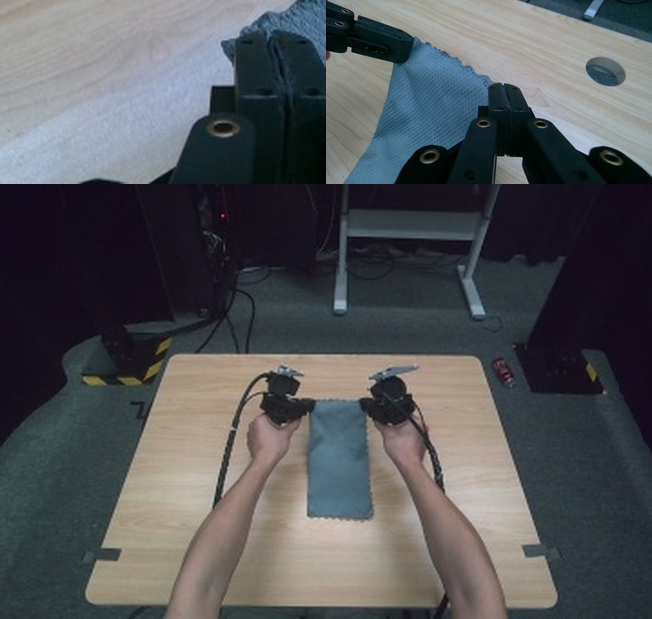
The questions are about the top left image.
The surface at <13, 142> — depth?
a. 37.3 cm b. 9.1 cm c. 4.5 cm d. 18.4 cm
d.
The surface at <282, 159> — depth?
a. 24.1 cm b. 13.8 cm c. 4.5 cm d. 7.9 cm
d.
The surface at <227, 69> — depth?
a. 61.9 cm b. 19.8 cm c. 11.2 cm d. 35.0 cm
b.
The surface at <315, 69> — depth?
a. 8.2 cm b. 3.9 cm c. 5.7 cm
a.
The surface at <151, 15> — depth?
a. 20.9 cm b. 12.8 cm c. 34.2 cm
a.
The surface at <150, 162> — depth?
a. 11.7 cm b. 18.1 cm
b.
